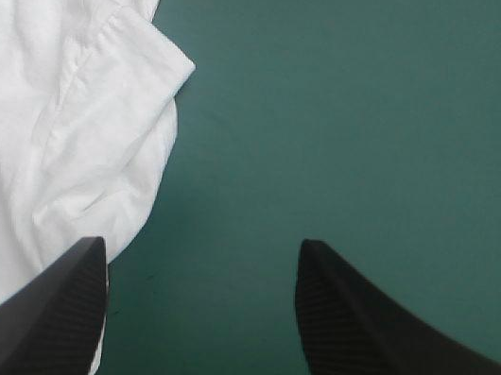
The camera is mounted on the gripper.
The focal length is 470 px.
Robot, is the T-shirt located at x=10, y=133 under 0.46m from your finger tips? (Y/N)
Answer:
Y.
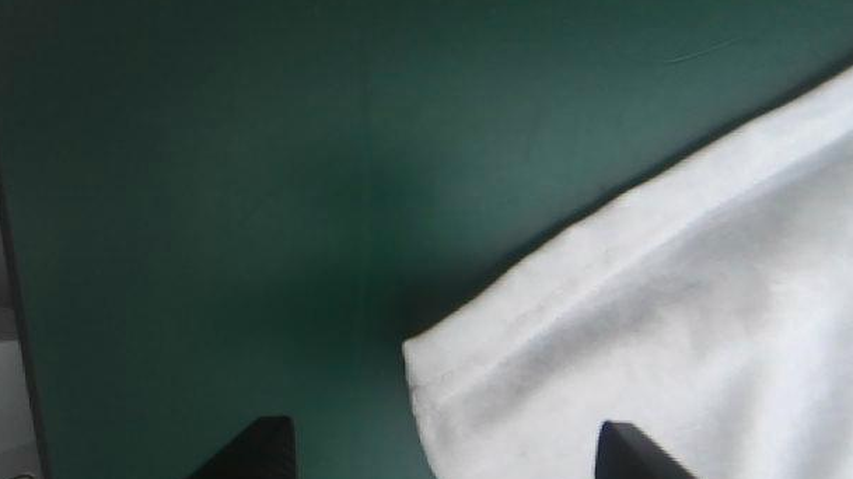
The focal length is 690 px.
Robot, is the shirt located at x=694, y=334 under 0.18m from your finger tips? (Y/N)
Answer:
Y.
